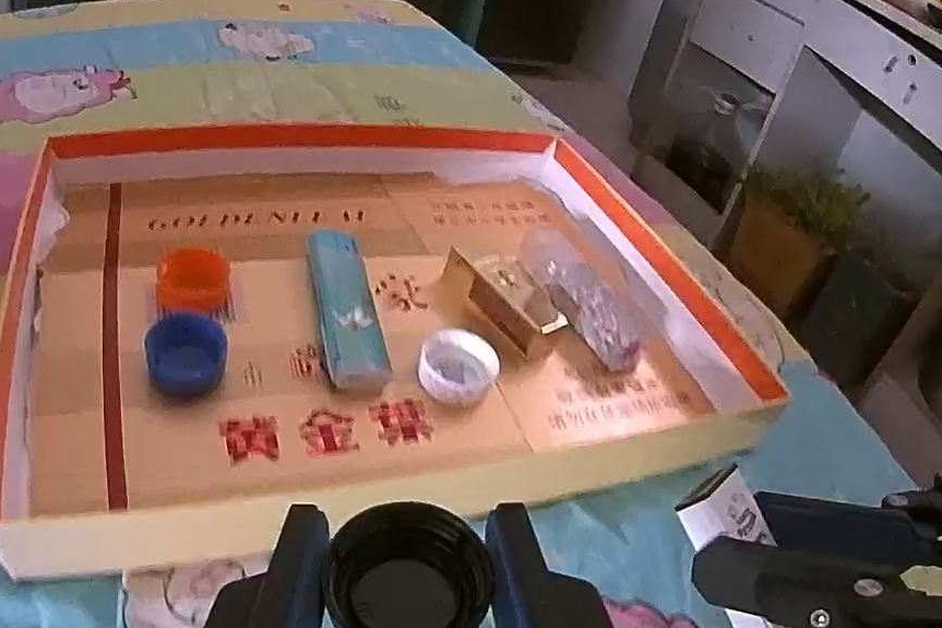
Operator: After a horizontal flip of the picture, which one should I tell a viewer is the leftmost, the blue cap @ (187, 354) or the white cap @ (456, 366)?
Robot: The white cap
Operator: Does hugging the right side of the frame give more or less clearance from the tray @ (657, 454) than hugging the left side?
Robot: Less
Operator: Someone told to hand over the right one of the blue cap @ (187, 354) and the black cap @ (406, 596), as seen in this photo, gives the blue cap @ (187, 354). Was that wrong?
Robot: Yes
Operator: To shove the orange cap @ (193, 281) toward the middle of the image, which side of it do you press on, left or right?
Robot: Left
